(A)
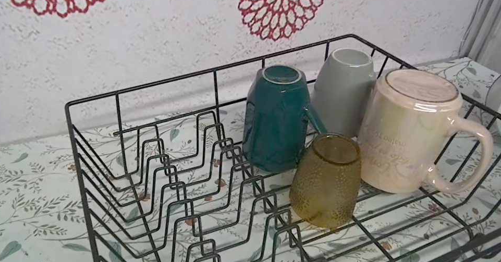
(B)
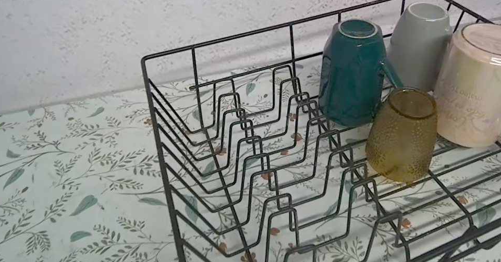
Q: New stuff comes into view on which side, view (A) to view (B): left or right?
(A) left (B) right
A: (A)
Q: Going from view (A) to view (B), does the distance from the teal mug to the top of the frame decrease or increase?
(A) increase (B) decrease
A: (B)
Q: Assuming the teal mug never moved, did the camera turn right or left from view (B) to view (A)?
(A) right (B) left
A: (A)
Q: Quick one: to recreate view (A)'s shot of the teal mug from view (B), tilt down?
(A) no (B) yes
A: (A)
